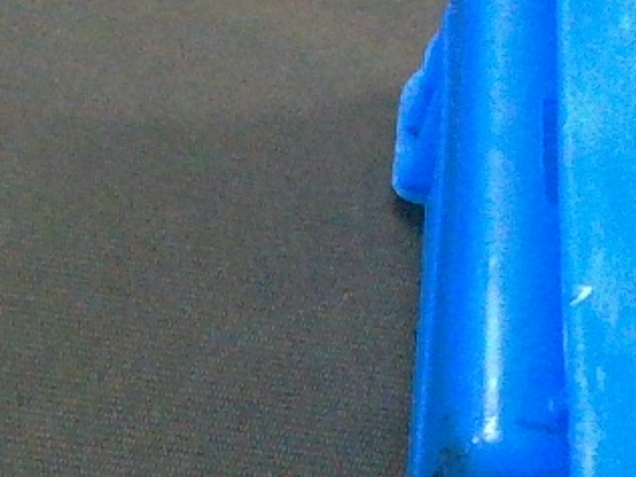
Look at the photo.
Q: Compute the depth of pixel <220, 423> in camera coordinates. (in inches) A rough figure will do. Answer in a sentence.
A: The distance between the lens and pixel <220, 423> is 10 inches.
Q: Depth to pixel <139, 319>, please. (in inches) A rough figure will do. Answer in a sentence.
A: The distance between the lens and pixel <139, 319> is 11 inches.
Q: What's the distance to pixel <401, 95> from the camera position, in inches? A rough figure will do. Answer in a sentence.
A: From the viewpoint of this photo, pixel <401, 95> is 14 inches away.
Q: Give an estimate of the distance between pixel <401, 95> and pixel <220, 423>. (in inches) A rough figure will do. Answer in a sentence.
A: A string stretched from pixel <401, 95> to pixel <220, 423> would measure 6 inches.
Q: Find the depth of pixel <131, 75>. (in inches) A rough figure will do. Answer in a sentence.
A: From the viewpoint of this photo, pixel <131, 75> is 13 inches away.
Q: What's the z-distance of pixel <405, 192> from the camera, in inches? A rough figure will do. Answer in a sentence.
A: From the viewpoint of this photo, pixel <405, 192> is 12 inches away.
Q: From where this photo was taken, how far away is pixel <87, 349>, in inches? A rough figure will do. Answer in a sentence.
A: The depth of pixel <87, 349> is 10 inches.
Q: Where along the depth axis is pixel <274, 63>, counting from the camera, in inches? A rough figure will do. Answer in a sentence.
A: The camera sees pixel <274, 63> at a depth of 14 inches.
